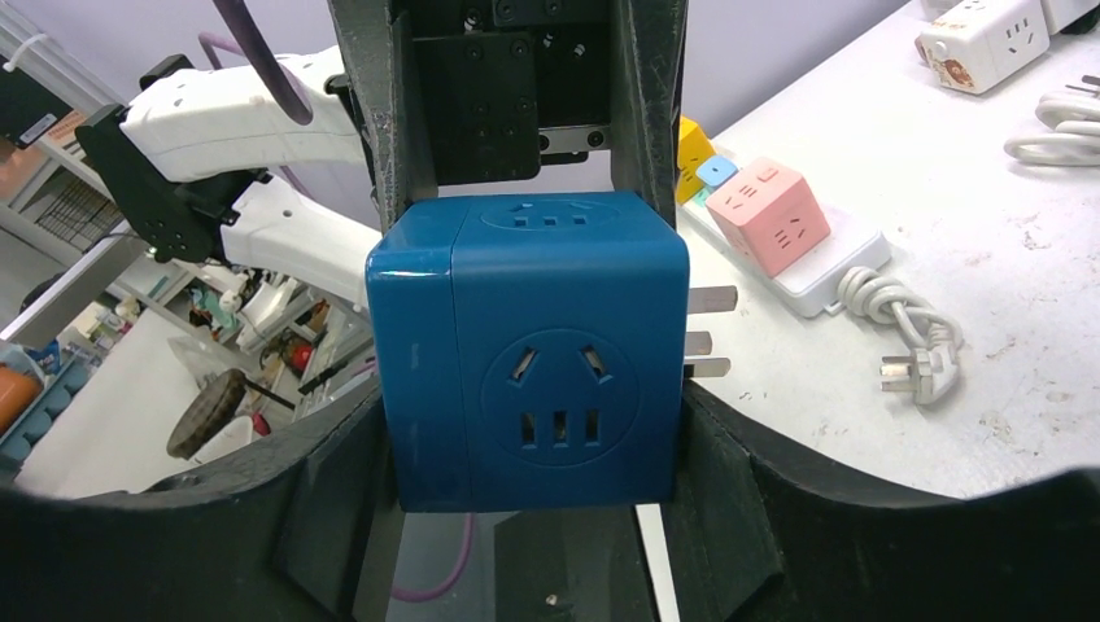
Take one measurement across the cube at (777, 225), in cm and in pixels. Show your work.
True size ≈ 8.1 cm
Edges: (738, 174), (801, 256)
Apparent size = √((801 - 738)² + (256 - 174)²) = 103 px
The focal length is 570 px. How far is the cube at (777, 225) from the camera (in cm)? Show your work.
Distance from the camera = focal length · true size / apparent size = 570 · 8.1 / 103 = 44.8 cm
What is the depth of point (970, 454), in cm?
30.9
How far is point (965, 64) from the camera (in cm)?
44.2
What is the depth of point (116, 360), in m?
2.348
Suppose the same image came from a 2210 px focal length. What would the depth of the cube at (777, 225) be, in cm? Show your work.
Distance from the camera = focal length · true size / apparent size = 2210 · 8.1 / 103 = 173.8 cm
